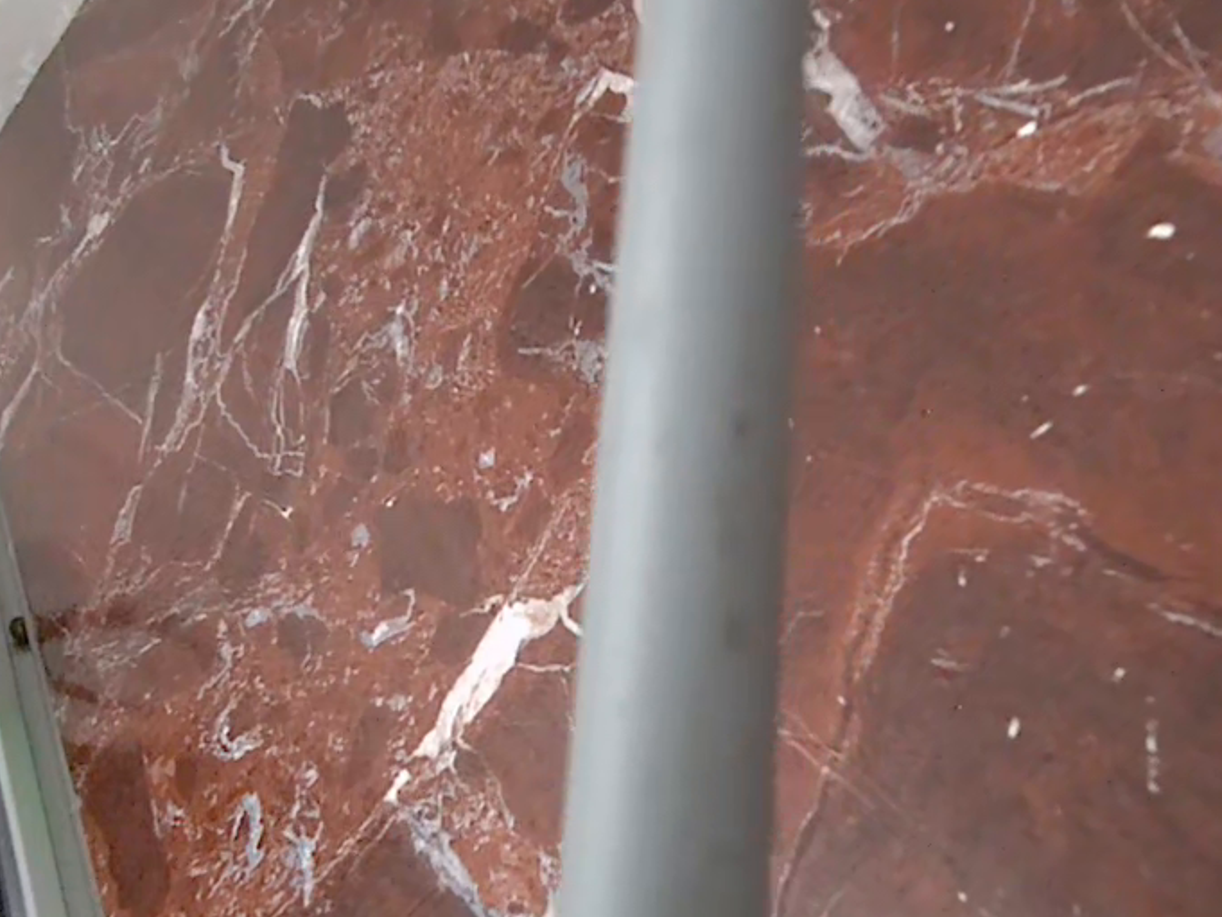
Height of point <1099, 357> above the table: 0.0 in
